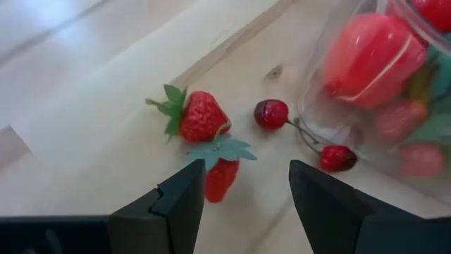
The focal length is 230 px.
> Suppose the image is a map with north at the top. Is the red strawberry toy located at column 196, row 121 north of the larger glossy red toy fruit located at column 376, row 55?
no
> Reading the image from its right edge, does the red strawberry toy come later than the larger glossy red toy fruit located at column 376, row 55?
yes
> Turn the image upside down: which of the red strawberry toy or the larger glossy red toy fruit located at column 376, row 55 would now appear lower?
the larger glossy red toy fruit
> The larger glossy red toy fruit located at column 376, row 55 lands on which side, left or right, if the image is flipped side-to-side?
left
